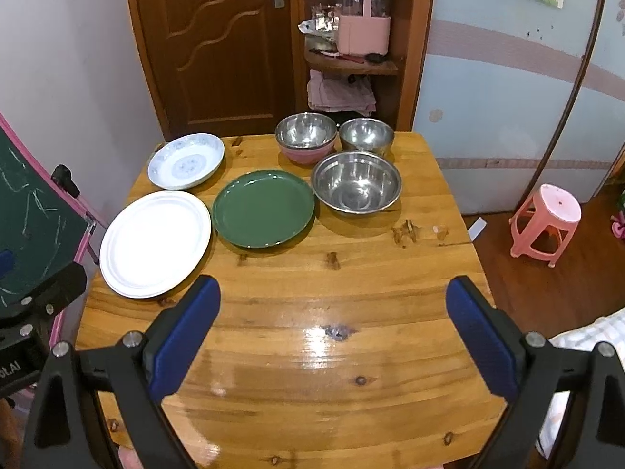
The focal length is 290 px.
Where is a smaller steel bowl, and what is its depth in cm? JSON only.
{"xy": [366, 135], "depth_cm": 58.2}
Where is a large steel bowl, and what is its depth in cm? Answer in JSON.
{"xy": [357, 182], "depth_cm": 52.1}
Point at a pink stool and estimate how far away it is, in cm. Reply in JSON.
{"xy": [546, 224], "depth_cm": 99.4}
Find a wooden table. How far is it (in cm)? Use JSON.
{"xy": [332, 367], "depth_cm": 31.1}
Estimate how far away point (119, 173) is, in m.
1.119
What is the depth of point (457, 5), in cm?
65.0
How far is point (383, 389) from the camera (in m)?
0.290
